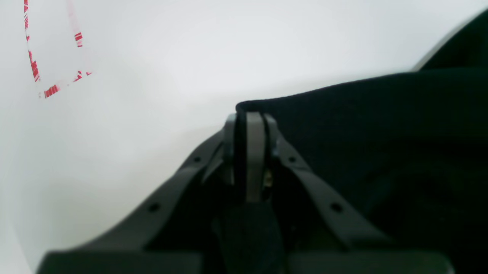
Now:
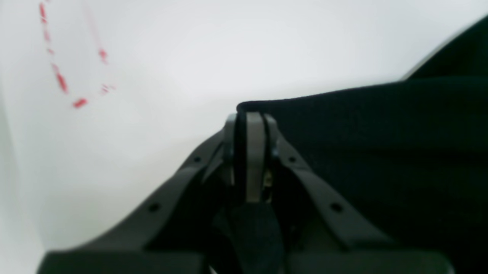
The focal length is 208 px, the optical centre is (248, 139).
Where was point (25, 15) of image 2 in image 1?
out of view
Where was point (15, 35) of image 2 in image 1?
out of view
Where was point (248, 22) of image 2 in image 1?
out of view
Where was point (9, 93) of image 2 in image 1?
out of view
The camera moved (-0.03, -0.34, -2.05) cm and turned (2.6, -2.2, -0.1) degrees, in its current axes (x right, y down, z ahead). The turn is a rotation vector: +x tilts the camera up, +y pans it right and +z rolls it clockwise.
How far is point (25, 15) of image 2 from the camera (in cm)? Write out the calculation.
Same point in image 1: out of view, so can't triangulate
Depth ≈ 27.8 cm
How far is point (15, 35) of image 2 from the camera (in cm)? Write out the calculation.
Same point in image 1: out of view, so can't triangulate
Depth ≈ 28.7 cm
